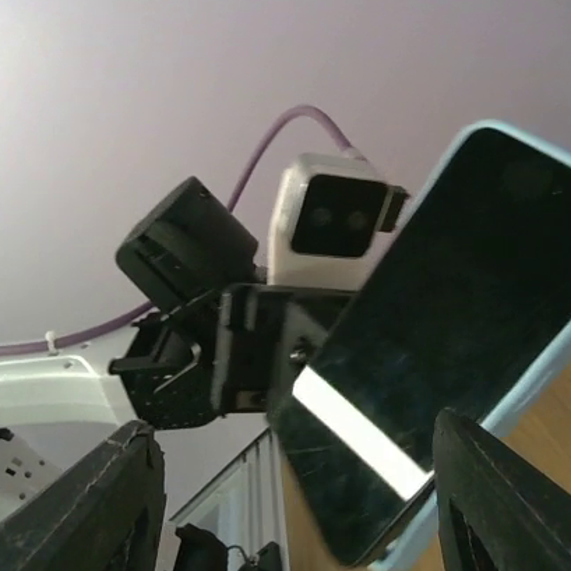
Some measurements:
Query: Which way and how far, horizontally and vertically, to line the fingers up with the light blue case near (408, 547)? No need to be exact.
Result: right by 4 cm, then down by 9 cm
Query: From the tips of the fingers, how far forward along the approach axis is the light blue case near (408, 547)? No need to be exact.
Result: 5 cm
